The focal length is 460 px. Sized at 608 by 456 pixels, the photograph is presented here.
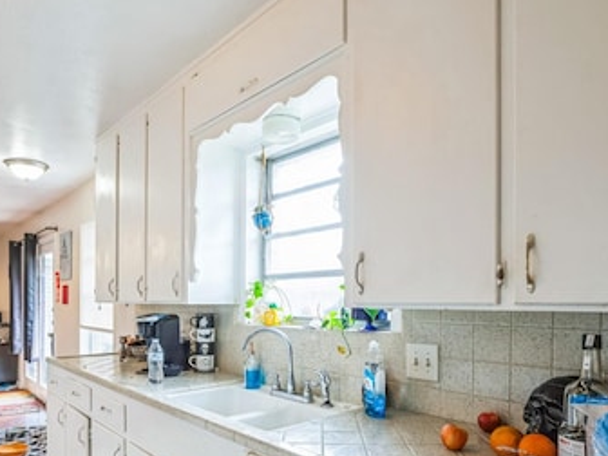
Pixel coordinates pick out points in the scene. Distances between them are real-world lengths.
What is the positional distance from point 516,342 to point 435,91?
2.35 ft

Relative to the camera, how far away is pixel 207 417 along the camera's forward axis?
1.41 metres

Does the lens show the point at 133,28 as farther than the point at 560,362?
Yes

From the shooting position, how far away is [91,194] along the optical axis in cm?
425

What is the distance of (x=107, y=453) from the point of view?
198cm

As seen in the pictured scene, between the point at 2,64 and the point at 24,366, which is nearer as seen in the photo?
the point at 2,64

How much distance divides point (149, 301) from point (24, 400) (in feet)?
13.8

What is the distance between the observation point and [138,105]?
8.64ft

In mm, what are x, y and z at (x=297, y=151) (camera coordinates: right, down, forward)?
(-35, -356, 2317)

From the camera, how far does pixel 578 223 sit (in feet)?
3.11

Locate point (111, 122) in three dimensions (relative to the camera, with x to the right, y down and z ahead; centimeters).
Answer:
(-118, -62, 288)

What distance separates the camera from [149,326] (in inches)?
96.7

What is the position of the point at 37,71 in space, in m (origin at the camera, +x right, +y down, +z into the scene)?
(-1.25, -0.71, 2.24)

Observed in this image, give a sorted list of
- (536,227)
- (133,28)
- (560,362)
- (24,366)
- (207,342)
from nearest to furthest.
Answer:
(536,227) < (560,362) < (133,28) < (207,342) < (24,366)

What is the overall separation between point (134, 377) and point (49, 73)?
1.50m

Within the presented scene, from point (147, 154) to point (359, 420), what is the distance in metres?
1.82

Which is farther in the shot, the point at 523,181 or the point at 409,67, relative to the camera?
the point at 409,67

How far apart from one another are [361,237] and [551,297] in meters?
0.54

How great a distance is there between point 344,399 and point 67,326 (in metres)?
3.93

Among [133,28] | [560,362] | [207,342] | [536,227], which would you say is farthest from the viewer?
[207,342]

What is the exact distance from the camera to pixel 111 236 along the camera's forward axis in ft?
9.44

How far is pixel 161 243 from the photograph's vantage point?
2.37 metres

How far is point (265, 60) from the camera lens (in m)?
1.77
